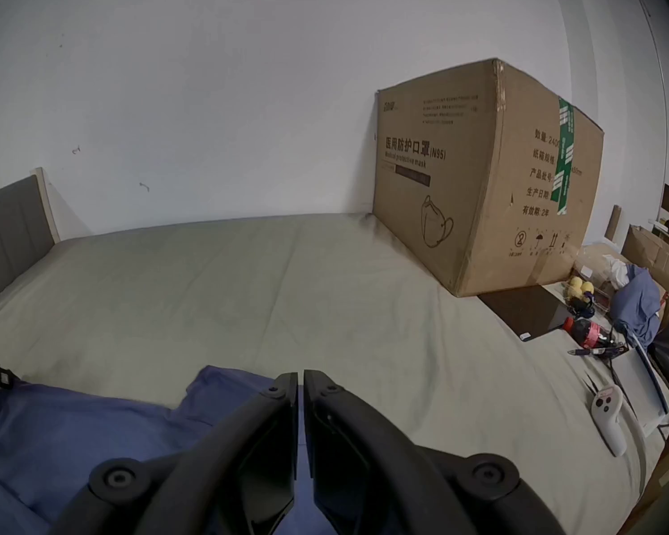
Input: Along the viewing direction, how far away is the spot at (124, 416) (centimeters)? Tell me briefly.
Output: Close to 21.7 cm.
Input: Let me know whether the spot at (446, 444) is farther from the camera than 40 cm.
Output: No
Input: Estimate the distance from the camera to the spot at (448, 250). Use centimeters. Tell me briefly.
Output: Around 56.2 cm.
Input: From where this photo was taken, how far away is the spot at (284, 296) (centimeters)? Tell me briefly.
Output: Looks like 49.9 cm.
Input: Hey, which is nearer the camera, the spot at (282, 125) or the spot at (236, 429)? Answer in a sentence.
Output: The nearer one is the spot at (236, 429).
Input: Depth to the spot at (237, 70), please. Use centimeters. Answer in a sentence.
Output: It's 67.4 cm away.
